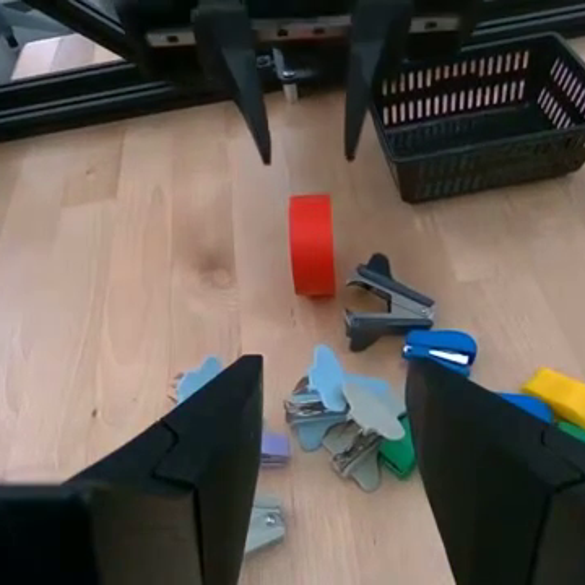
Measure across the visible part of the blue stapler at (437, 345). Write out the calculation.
True size ≈ 3.8 cm
Opposite edges: (406, 337), (475, 356)
Apparent size = √((475 - 406)² + (356 - 337)²) = 72 px
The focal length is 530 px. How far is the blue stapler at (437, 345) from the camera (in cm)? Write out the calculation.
Depth = focal length · true size / apparent size = 530 · 3.8 / 72 = 28.0 cm
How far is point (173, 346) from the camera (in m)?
0.332
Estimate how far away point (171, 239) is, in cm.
38.9
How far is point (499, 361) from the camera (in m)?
0.299
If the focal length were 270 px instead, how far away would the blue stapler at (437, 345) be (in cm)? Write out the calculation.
Depth = focal length · true size / apparent size = 270 · 3.8 / 72 = 14.2 cm
